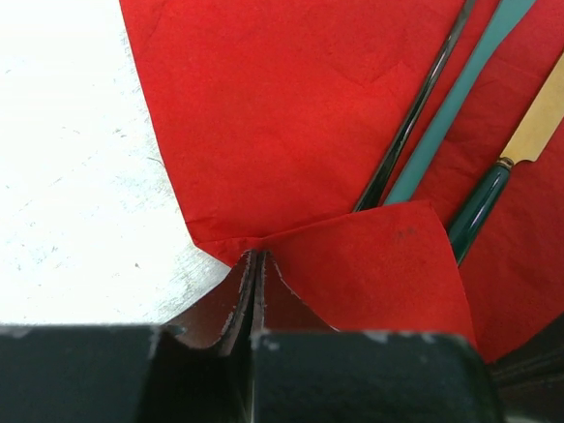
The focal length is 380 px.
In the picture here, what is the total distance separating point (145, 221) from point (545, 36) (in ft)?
0.619

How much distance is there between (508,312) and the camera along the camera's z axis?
0.530 feet

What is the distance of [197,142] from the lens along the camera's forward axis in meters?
0.151

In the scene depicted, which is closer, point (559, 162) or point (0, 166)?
point (0, 166)

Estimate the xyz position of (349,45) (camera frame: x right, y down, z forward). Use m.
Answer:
(0.029, -0.070, 0.161)

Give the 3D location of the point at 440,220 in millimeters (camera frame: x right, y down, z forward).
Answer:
(67, 4, 161)

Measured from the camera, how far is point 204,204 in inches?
5.88

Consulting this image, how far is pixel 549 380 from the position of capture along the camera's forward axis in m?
0.112

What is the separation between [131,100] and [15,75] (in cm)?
4.5

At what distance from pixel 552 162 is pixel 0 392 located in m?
0.198

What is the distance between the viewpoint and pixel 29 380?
0.098ft

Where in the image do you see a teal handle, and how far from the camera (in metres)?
(468, 75), 0.164 metres

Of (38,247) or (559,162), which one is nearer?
(38,247)

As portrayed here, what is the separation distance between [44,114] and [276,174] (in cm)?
9.4

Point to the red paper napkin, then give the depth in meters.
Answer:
[284, 104], 0.156 meters

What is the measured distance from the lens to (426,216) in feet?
0.491

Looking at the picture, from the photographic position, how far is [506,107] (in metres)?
0.166

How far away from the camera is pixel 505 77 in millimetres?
167

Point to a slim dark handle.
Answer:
[421,104]
